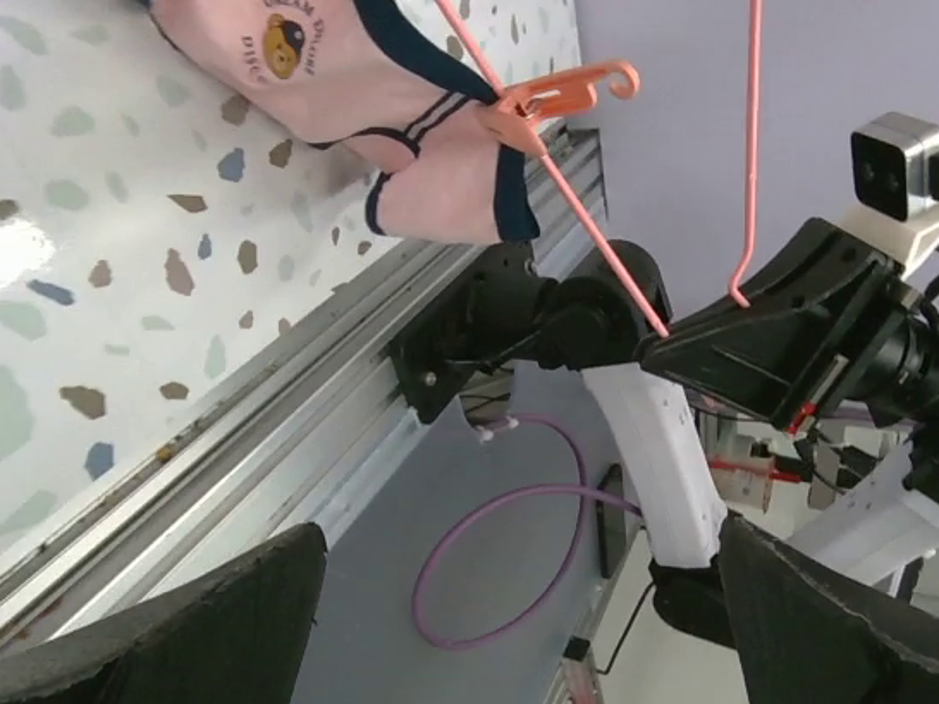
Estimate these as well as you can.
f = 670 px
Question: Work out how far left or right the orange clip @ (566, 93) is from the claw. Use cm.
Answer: right by 1.2 centimetres

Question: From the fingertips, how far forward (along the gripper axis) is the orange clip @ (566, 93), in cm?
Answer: roughly 18.1 centimetres

